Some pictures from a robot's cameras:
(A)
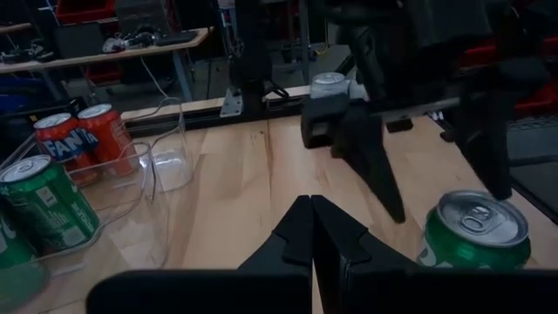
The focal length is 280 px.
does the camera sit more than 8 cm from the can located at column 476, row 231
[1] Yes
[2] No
[1]
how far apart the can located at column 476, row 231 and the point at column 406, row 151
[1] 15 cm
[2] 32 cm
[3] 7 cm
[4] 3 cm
[2]
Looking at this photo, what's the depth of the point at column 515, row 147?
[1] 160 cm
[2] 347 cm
[1]
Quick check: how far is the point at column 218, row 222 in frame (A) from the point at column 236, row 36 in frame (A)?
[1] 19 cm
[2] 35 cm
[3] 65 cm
[2]
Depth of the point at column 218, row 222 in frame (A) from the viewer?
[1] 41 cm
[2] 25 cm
[1]
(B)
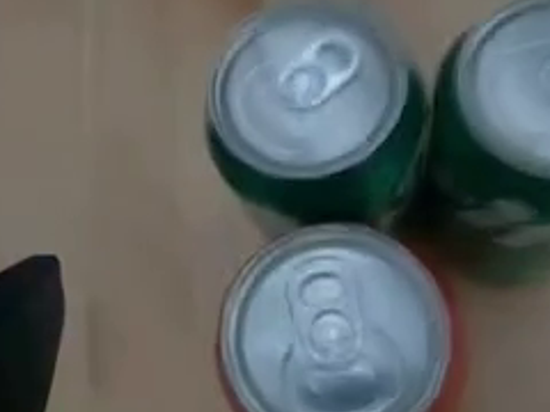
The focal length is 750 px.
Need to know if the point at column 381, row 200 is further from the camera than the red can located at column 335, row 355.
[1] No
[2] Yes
[2]
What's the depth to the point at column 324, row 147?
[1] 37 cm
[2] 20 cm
[2]
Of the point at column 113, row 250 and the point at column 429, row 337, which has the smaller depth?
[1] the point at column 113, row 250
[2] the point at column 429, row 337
[2]
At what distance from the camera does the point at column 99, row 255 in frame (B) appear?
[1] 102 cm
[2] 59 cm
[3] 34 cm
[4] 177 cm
[3]
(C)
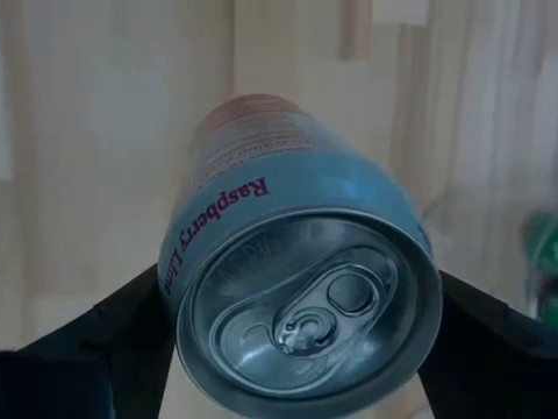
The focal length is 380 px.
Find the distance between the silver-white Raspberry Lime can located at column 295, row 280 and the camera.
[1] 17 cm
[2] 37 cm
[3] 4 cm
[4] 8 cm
[4]
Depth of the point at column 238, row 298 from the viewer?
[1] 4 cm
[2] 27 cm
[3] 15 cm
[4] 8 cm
[4]
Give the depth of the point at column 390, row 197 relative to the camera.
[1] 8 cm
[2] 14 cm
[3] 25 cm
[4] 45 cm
[1]
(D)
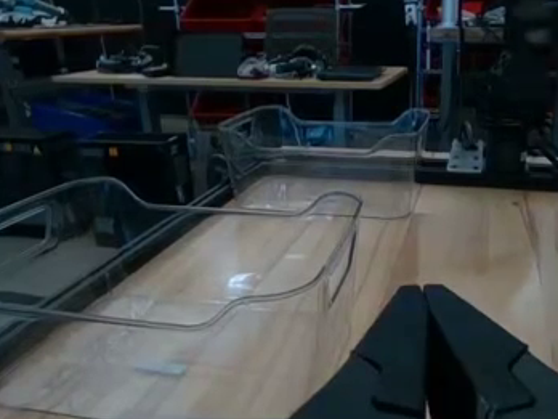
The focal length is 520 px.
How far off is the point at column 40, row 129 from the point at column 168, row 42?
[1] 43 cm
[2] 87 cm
[2]
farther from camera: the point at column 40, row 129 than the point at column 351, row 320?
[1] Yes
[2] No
[1]
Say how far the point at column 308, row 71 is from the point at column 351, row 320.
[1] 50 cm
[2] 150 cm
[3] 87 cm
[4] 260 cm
[4]
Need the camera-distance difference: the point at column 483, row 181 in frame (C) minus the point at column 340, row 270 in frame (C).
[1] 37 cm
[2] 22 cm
[2]
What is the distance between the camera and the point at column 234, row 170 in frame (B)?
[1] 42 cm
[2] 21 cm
[2]
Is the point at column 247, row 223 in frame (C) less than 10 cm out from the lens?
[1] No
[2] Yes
[2]
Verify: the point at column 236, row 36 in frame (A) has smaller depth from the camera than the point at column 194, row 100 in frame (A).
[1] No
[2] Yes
[2]
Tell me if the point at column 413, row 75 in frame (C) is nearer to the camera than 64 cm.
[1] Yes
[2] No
[1]
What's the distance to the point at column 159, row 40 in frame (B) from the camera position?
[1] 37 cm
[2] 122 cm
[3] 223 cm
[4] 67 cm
[1]
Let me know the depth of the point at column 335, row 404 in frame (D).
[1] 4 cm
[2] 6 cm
[2]
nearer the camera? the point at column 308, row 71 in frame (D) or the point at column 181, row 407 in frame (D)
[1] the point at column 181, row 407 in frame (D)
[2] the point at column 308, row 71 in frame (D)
[1]
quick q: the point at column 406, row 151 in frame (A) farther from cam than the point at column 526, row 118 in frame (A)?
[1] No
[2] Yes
[1]
